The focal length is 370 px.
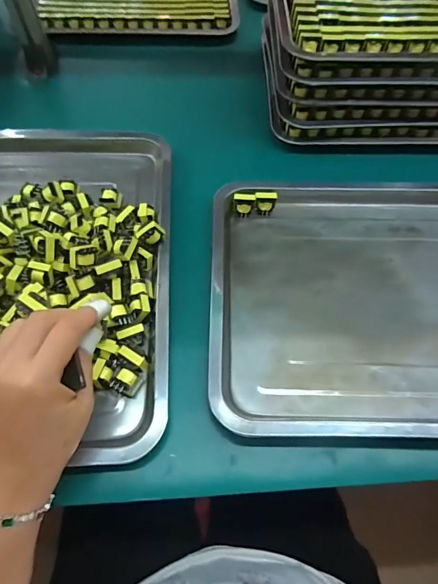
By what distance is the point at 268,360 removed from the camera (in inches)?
13.68

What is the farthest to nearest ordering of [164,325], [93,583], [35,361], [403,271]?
[93,583] → [403,271] → [164,325] → [35,361]

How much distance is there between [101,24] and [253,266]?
0.529 metres

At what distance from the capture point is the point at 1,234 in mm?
352

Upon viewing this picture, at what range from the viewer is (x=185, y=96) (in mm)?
603

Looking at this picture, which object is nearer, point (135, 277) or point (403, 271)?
point (135, 277)

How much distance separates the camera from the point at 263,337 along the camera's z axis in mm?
360

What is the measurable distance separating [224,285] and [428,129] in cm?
37.7

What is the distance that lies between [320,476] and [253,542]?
0.279 metres

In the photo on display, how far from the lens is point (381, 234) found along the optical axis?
0.431 m

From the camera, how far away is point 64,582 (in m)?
0.479

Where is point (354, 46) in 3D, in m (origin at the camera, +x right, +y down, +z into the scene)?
(0.155, -0.280, 0.424)

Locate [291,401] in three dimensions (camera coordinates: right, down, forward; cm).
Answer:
(6.3, 9.6, 32.4)

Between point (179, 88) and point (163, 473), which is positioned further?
point (179, 88)

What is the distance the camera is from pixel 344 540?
46.2 centimetres

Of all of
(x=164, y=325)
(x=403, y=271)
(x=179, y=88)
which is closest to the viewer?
(x=164, y=325)

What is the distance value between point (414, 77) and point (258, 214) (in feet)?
0.837

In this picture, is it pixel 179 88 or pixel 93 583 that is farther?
pixel 179 88

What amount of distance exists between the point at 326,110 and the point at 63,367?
1.456ft

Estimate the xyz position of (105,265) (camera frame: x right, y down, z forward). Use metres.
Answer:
(-0.108, -0.026, 0.355)

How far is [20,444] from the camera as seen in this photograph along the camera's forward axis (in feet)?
0.775

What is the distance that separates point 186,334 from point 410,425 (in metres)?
0.210

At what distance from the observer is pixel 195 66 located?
612 mm
